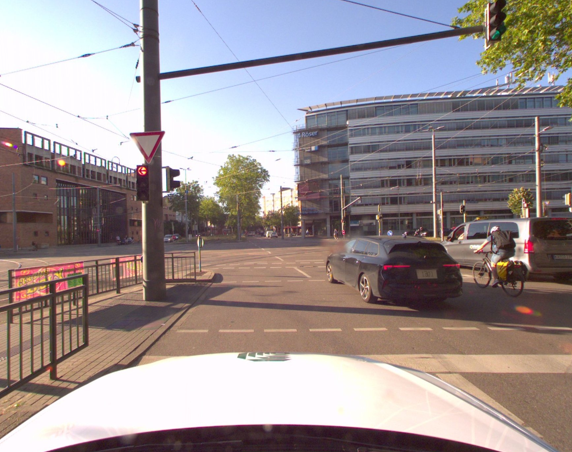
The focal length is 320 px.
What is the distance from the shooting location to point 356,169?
6157 centimetres

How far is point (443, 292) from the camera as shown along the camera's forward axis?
19.9ft

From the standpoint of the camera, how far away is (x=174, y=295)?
775 cm

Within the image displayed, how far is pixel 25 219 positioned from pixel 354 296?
69.0 m

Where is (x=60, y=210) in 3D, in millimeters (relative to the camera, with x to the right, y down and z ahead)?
(-43873, -2981, 58398)

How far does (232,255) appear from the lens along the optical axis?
2221cm

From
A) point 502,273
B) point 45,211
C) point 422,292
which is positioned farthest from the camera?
point 45,211

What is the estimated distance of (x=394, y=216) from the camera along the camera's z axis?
203ft

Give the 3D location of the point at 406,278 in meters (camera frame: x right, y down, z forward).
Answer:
(2.19, 0.96, 6.09)

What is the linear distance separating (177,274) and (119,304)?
445cm

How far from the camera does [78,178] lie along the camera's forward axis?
65.4 metres

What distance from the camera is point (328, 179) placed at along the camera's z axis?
63.7 metres

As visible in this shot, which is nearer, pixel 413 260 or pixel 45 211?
pixel 413 260

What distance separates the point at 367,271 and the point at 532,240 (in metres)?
5.62

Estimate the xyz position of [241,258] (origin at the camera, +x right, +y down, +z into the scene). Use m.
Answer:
(-2.79, 1.98, 19.29)

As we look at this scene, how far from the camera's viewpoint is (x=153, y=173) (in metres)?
7.30

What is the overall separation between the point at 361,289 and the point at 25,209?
63.2 m

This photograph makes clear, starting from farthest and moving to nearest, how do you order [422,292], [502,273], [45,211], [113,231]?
[113,231] > [45,211] > [502,273] > [422,292]

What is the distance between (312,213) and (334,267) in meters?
54.6

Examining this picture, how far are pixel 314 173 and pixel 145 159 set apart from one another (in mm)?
58535

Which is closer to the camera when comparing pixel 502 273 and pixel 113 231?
pixel 502 273

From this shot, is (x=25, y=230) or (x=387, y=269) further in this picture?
(x=25, y=230)

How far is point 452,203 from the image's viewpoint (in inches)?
2381
